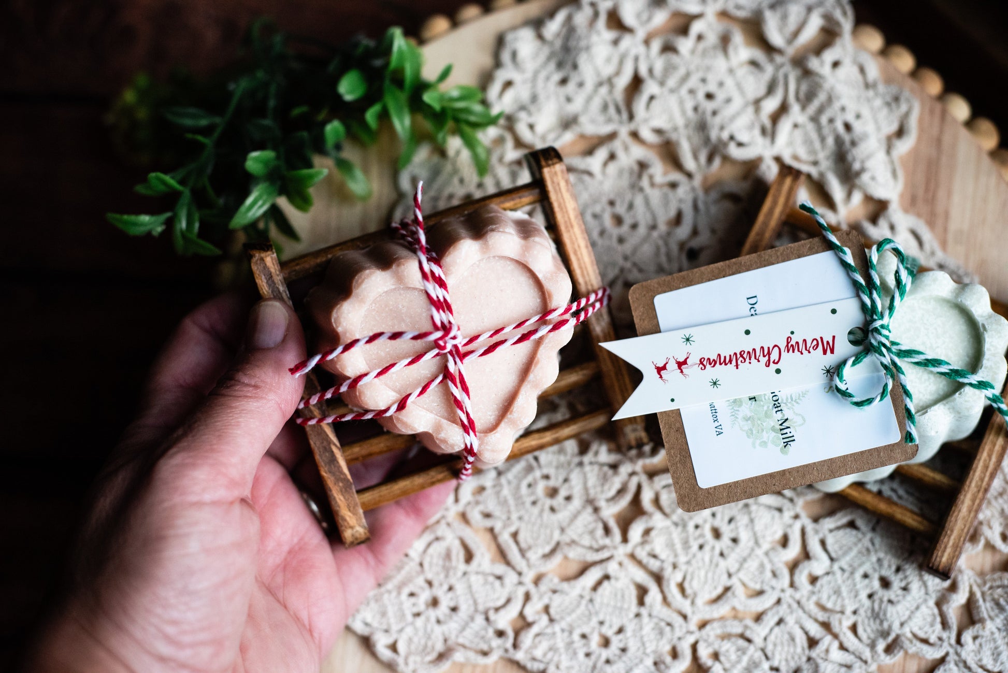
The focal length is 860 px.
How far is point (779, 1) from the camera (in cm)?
29.9
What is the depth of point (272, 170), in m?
0.28
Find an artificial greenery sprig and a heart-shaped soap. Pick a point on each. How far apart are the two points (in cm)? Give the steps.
Artificial greenery sprig: pixel (279, 131), depth ≈ 28.5 cm
Heart-shaped soap: pixel (481, 302), depth ≈ 23.5 cm
Difference in the image plane ≈ 9.0 cm
Depth difference = 28.5 - 23.5 = 5.0 cm
Distance = √(difference in the image plane² + depth difference²) = √(9.0² + 5.0²) = 10.3 cm
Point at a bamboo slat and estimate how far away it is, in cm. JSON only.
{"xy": [316, 433], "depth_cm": 24.9}
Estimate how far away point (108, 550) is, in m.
0.22
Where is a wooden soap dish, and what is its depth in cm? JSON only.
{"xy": [566, 380], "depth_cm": 26.8}
